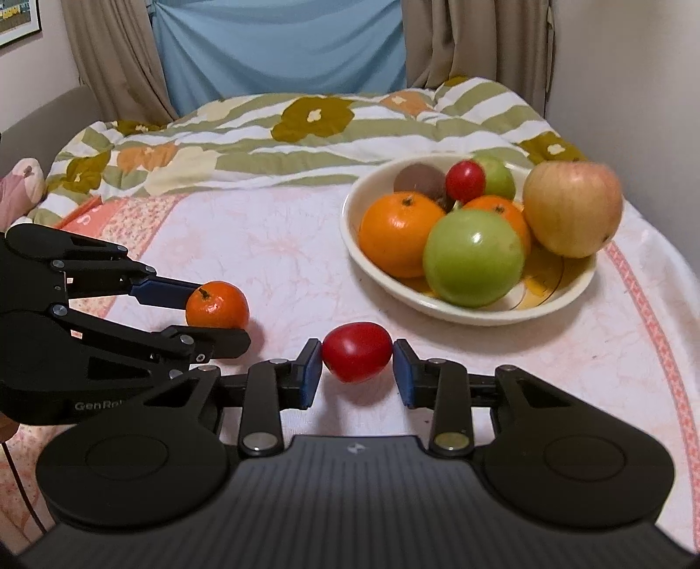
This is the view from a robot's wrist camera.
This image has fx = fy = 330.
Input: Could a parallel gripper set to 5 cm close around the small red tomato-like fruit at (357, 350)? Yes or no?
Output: yes
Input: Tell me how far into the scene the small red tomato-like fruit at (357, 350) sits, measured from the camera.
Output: approximately 13.3 cm
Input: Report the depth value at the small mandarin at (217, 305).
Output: approximately 16.7 cm
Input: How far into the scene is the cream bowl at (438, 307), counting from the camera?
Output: approximately 16.8 cm
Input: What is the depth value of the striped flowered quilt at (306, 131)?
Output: approximately 83.4 cm
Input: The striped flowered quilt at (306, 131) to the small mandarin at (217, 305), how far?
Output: approximately 78.0 cm
